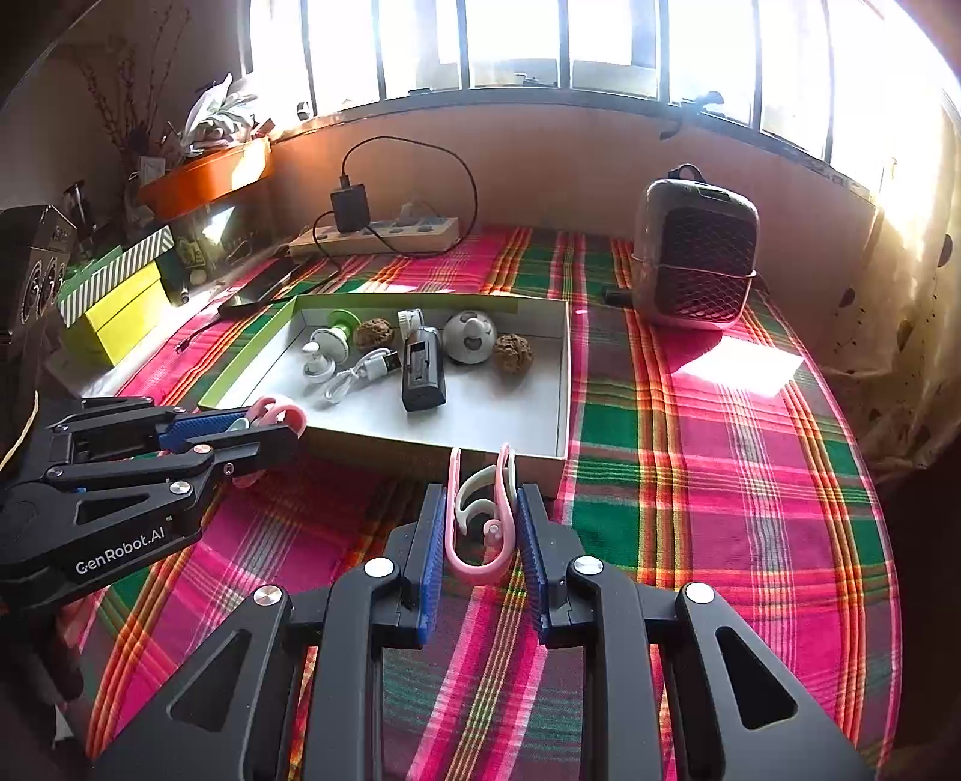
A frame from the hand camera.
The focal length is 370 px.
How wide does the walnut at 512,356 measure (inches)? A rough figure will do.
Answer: I'd put it at 1 in.
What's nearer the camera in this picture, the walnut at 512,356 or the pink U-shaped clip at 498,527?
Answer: The nearer one is the pink U-shaped clip.
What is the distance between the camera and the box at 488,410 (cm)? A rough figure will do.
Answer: 24 cm from the camera.
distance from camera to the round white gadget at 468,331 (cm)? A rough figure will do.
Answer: The camera is 26 cm from the round white gadget at 468,331.
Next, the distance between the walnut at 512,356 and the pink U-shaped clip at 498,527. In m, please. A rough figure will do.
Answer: Somewhere around 0.15 m.
